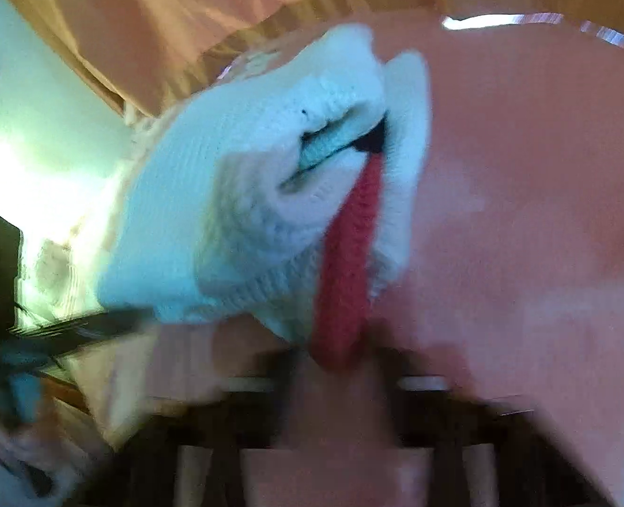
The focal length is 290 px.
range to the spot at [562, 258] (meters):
0.091
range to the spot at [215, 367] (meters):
0.156
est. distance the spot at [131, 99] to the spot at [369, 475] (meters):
0.756
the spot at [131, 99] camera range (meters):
0.506
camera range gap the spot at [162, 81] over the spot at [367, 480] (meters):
0.425
